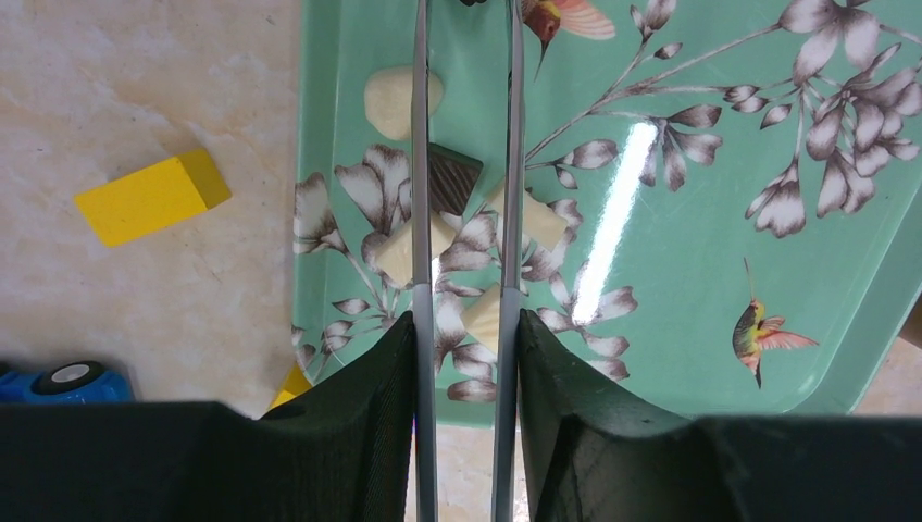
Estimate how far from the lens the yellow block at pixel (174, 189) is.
~19.3 centimetres.
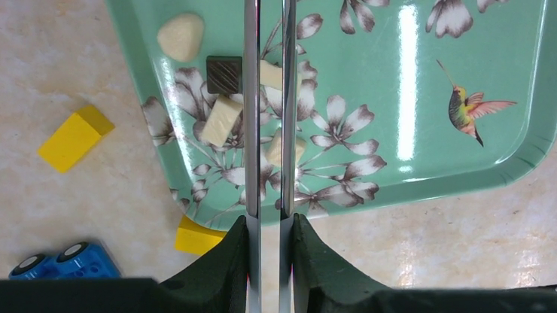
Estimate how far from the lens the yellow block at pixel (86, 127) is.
~23.9 centimetres.
